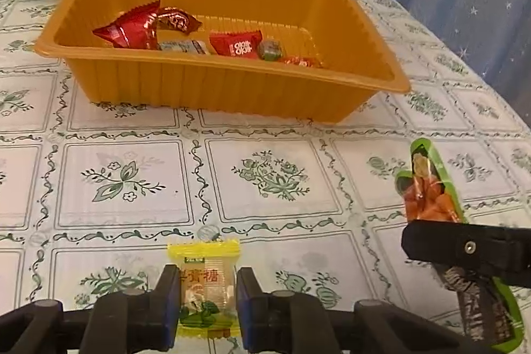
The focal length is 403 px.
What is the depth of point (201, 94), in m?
0.291
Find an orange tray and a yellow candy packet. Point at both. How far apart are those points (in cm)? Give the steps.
Orange tray: at (222, 91), depth: about 28.6 cm
Yellow candy packet: at (204, 292), depth: about 13.4 cm
Offset in the image plane: about 10.3 cm
Depth offset = 28.6 - 13.4 = 15.2 cm
Total distance = sqrt(offset in the image plane^2 + depth offset^2) = sqrt(10.3^2 + 15.2^2) = 18.4 cm
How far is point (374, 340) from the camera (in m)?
0.077
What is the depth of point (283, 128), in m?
0.308
